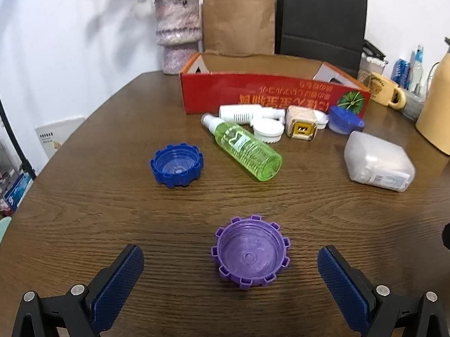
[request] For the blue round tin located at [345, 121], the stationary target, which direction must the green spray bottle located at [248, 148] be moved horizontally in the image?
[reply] Right
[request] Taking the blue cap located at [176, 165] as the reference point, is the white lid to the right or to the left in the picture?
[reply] Right
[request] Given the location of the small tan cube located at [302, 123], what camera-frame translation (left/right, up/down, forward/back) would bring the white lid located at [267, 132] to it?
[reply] 4.8 centimetres right / 1.5 centimetres up / 0.1 centimetres forward
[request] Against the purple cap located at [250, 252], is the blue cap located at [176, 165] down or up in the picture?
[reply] Up
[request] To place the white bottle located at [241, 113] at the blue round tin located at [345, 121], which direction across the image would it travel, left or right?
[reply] Right
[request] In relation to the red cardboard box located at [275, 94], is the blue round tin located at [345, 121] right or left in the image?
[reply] Right
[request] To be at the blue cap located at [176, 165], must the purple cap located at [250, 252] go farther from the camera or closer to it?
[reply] Farther
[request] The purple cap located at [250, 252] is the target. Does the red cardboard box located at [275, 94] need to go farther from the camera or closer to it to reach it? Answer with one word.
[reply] Closer
